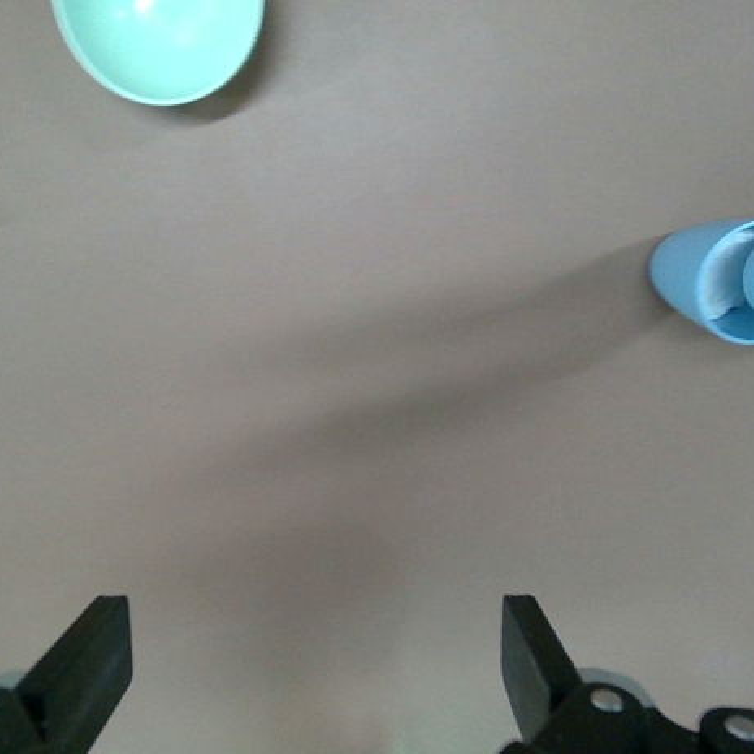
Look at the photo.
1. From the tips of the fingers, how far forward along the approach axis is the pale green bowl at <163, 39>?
~0.307m.
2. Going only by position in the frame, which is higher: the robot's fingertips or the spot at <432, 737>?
The robot's fingertips.
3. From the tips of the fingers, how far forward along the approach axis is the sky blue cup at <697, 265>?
~0.248m.
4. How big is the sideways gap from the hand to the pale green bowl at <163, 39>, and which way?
Left 0.129m.
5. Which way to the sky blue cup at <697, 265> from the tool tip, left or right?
Right.
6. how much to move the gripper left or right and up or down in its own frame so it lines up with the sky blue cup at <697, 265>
Right 0.228m / up 0.109m.
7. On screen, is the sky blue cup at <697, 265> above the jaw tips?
Yes.
